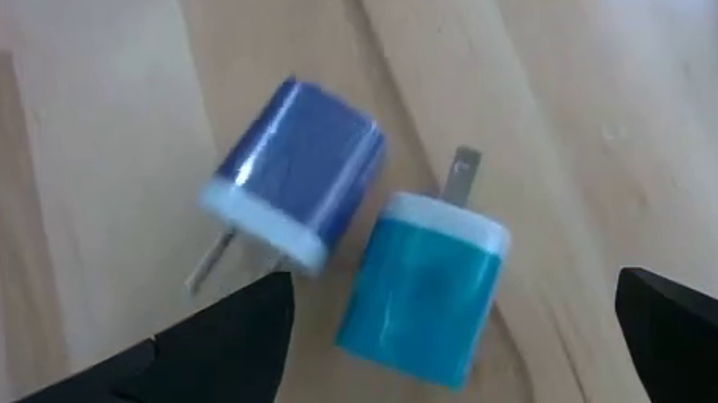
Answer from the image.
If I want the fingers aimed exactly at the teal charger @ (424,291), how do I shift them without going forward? left by 0.9 centimetres, up by 0.4 centimetres
